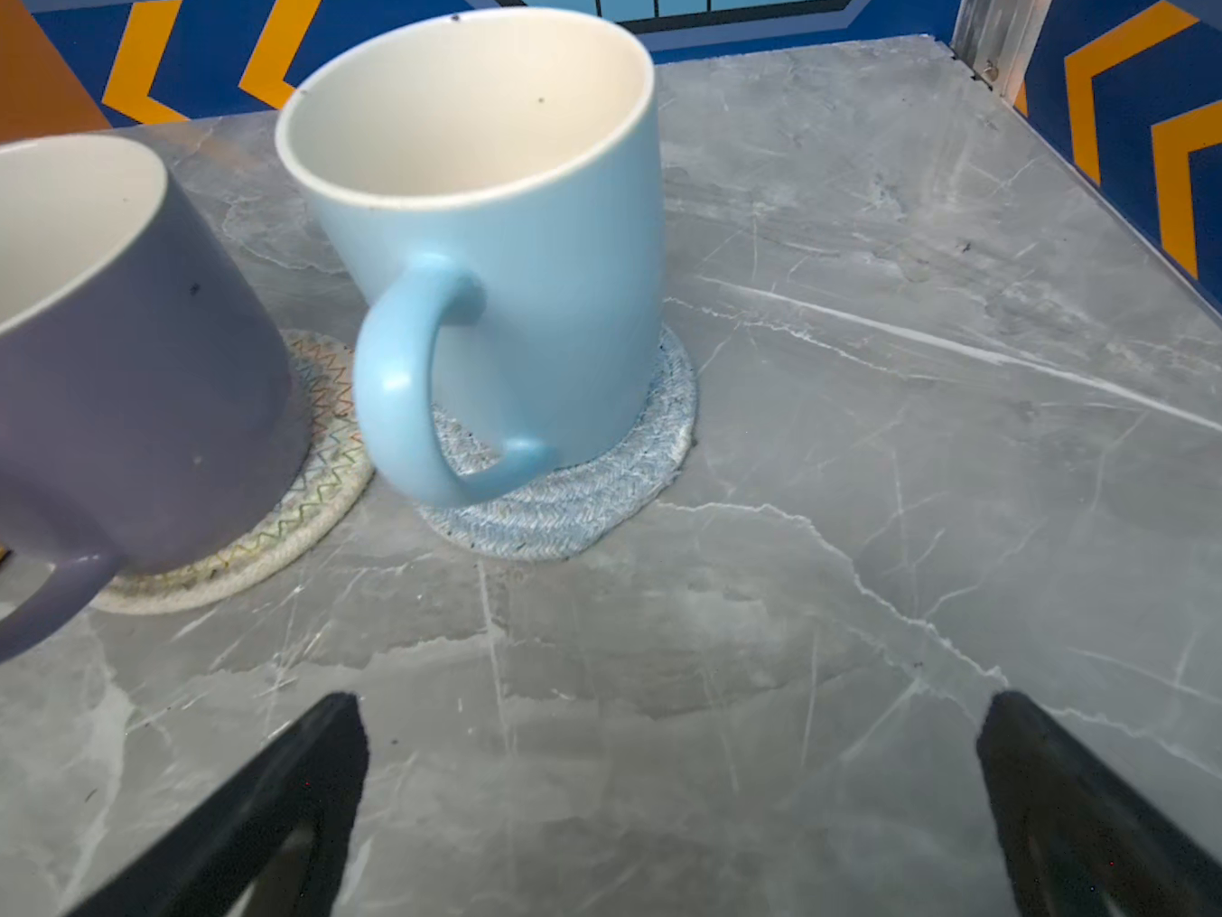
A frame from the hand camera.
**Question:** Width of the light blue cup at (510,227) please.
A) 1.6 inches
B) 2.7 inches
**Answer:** B

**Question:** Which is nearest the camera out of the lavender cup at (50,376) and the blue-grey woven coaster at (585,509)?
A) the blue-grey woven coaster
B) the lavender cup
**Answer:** B

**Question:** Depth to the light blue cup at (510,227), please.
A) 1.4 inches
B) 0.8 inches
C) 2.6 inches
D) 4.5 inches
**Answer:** D

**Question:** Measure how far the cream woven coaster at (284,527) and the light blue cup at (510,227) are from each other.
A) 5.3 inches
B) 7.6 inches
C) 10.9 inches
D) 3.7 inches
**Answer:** A

